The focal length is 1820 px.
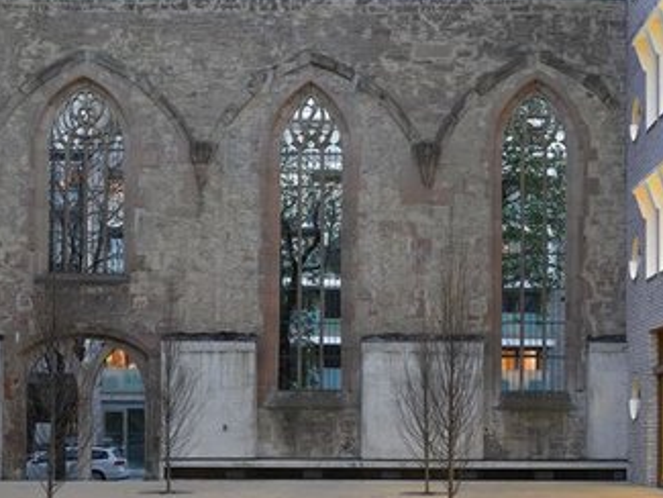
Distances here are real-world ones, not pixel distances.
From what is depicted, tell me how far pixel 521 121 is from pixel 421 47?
2.83m

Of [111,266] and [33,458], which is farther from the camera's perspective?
[33,458]

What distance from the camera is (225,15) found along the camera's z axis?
4146cm

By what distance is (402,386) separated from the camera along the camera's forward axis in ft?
132

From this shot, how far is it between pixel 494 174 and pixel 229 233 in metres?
6.13

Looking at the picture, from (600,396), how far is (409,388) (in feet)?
15.7

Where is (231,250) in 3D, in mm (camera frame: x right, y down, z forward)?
(-2255, 21, 40963)

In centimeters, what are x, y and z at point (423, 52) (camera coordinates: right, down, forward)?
(209, -449, 4139)

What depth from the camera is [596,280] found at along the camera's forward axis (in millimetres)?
40975

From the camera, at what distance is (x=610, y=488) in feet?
120

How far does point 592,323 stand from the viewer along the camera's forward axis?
40859 millimetres

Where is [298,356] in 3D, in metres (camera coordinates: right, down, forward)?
(-0.74, 2.41, 41.19)

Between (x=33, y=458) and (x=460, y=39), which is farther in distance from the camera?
(x=33, y=458)

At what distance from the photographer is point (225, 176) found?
4119 centimetres

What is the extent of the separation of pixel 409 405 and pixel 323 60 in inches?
317

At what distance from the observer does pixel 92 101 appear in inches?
1633

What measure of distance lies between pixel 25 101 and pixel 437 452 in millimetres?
12145

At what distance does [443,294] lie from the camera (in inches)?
1565

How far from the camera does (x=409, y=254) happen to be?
40.9 meters

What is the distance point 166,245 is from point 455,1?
8660 millimetres
